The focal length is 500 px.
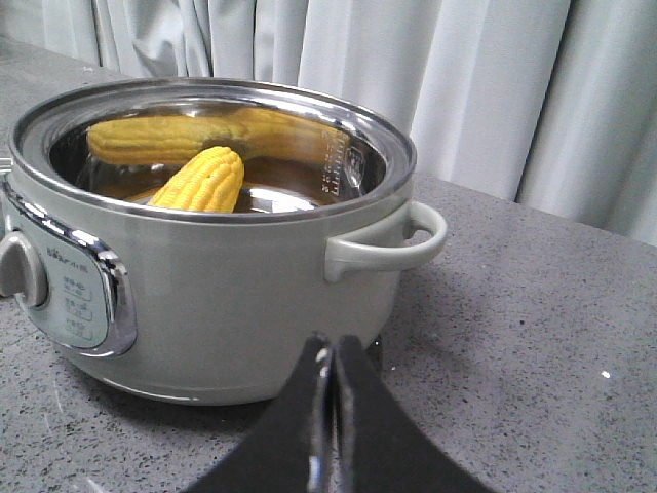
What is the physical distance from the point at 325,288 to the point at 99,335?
11.2cm

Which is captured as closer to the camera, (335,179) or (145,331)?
(145,331)

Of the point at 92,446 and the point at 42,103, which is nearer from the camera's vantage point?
the point at 92,446

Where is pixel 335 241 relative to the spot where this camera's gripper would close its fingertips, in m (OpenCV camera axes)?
(0.001, -0.029, 0.123)

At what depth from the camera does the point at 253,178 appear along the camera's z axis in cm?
44.0

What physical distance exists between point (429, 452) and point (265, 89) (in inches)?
15.11

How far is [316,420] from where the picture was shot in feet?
0.26

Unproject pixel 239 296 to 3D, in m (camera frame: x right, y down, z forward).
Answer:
(-0.044, 0.029, 0.239)

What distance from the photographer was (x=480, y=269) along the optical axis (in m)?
0.46

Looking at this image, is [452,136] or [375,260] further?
[452,136]

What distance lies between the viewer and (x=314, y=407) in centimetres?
8.3

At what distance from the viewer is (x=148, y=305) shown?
0.24m

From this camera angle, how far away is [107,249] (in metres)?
0.23

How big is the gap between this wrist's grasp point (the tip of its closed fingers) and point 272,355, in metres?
0.15

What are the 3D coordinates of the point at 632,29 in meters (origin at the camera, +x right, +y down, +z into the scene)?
(0.285, -0.196, 0.480)

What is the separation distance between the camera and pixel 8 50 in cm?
94.8

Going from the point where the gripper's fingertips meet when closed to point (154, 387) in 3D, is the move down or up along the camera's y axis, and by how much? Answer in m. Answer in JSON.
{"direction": "down", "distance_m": 0.047}

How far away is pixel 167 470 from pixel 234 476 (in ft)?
0.74

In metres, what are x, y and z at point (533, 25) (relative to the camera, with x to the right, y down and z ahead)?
(0.204, -0.214, 0.515)

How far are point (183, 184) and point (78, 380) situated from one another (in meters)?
0.14

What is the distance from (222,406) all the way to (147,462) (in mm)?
49

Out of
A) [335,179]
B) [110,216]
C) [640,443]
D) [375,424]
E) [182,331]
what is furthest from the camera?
[335,179]

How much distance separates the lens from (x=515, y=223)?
54.6 centimetres

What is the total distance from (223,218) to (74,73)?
795mm

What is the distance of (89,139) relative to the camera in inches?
13.57

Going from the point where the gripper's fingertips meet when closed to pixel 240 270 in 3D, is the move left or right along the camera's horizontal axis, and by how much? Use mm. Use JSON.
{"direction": "left", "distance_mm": 43}

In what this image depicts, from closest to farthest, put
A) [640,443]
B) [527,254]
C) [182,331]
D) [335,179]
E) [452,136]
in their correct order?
[182,331], [640,443], [335,179], [527,254], [452,136]
